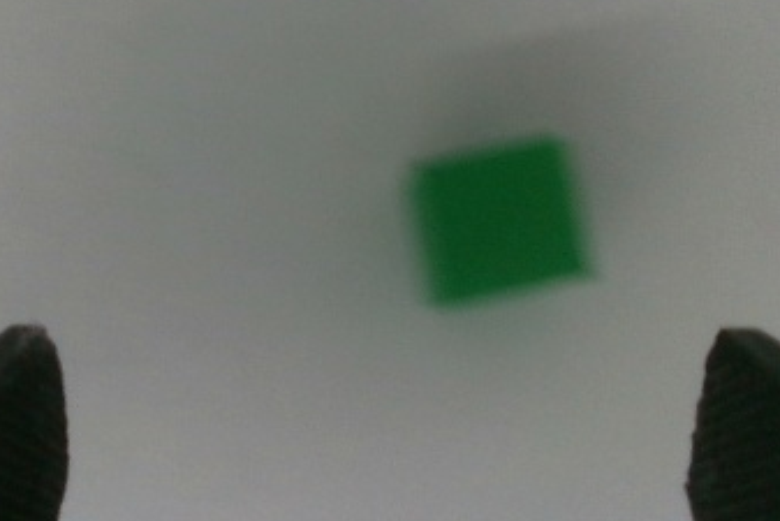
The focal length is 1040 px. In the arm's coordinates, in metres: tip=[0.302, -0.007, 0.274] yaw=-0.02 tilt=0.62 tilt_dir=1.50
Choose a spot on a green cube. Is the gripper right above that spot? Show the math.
Green cube: pixel (498, 218)
Where the gripper would land: (316, 411)
Gap right in the picture ≈ 0.058 m
Gap up in the picture ≈ 0.060 m
Picture right, in the arm's axes = (cos(yaw), sin(yaw)) = (cos(-0.02), sin(-0.02)) = (1.000, -0.020)
Picture up, in the arm's axes = (-sin(yaw), cos(yaw)) = (0.020, 1.000)
Move = gap right × picture right + gap up × picture up = 0.058 × (1.000, -0.020) + 0.060 × (0.020, 1.000) = (0.059, 0.059) m
Goal = tip + move = (0.302, -0.007) + (0.059, 0.059) = (0.361, 0.052) m
Length of the move = √(0.059² + 0.059²) = 0.083 m
Lined up (within 0.02 m)? 0.083 ≥ 0.02, so no
